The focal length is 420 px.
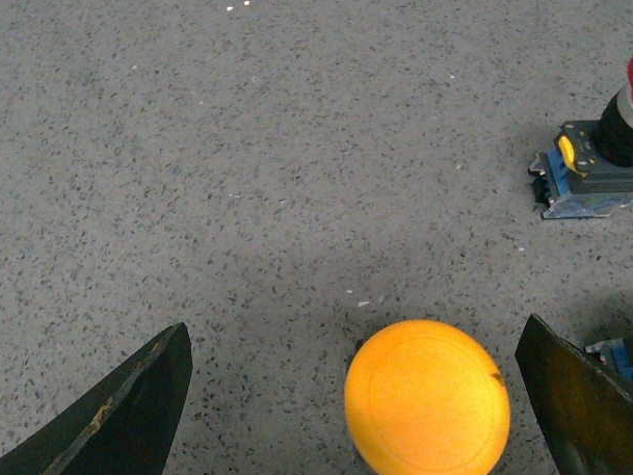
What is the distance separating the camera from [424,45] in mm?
244

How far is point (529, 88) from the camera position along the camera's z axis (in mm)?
229

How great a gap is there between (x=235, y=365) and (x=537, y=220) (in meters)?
0.152

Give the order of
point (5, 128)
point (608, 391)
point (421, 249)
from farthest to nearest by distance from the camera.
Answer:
point (5, 128) > point (421, 249) > point (608, 391)

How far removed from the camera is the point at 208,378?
6.43 inches

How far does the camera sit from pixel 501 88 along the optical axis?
229mm

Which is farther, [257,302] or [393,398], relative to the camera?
[257,302]

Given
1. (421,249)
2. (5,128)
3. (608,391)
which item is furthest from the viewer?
(5,128)

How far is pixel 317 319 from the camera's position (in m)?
0.174

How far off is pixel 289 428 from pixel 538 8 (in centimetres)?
27.8

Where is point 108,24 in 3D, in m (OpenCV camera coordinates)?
(-0.126, -0.129, 0.249)

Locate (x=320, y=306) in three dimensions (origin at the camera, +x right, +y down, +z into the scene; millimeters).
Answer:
(2, 29, 177)

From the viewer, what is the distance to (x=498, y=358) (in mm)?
168

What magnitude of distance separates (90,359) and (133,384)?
111 mm

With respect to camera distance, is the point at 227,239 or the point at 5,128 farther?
the point at 5,128

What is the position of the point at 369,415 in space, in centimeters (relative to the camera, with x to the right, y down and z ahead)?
(1.2, 3.9, 9.0)

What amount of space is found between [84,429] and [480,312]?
0.154 m

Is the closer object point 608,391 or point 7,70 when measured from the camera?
point 608,391

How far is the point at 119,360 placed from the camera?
166 mm

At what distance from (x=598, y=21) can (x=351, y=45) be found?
150mm

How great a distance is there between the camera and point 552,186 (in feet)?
0.604

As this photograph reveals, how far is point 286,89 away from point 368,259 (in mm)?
107

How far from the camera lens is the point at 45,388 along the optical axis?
161 millimetres
